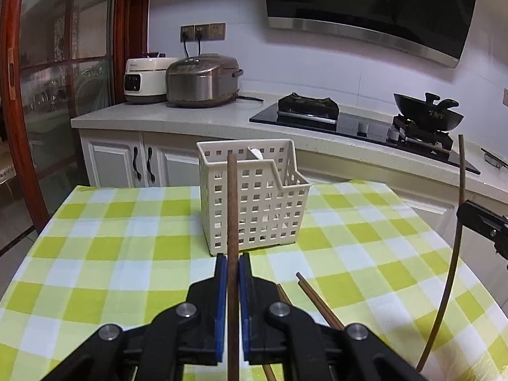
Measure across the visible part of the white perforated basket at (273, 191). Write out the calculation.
True span ≈ 16.0 cm
Opposite edges: (252, 140), (259, 247)
Apparent span = √((259 − 252)² + (247 − 140)²) = 107 px
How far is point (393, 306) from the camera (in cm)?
27.0
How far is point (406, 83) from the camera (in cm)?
87.7
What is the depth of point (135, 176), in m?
0.92
